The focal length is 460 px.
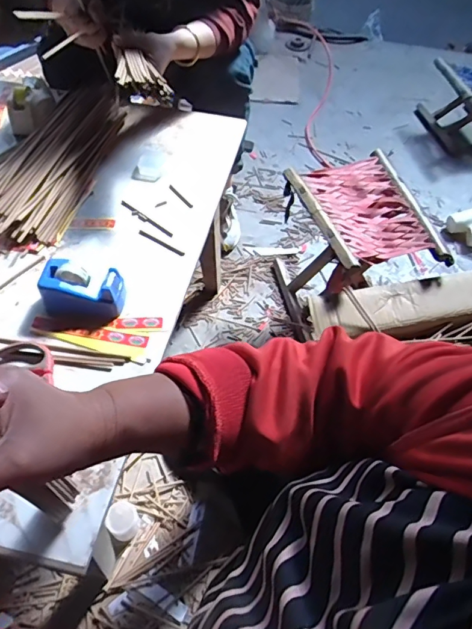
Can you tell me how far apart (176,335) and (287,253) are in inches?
15.62

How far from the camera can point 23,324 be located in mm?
585

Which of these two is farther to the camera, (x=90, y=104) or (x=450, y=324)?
(x=450, y=324)

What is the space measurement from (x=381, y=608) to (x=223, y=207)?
1084mm

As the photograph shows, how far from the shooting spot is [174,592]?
79.2 cm

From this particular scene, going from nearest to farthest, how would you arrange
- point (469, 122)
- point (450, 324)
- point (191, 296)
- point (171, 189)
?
1. point (171, 189)
2. point (450, 324)
3. point (191, 296)
4. point (469, 122)

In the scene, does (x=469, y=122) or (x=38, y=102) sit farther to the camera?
(x=469, y=122)

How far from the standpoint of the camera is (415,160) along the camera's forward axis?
5.022 feet

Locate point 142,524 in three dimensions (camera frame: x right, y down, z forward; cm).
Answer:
(-17.1, 38.8, 84.8)

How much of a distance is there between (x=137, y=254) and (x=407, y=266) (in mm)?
817

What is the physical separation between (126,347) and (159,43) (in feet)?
1.71

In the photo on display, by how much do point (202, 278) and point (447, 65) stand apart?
1189 mm

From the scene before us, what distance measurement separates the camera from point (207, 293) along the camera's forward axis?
1.16 m

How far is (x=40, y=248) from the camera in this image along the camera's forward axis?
657 mm

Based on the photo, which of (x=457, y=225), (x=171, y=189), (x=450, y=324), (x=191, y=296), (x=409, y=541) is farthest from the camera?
(x=457, y=225)

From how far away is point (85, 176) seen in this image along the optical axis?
739 mm

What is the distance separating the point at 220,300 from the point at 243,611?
3.012 ft

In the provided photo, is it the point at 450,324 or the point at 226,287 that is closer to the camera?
the point at 450,324

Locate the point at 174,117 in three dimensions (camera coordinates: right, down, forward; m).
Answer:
(-0.116, -0.376, 0.877)

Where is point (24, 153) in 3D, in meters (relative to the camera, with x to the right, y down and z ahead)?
(-0.332, -0.254, 0.723)

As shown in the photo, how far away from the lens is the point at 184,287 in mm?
632

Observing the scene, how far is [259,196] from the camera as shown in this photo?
1384 mm

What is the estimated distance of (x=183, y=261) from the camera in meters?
0.66
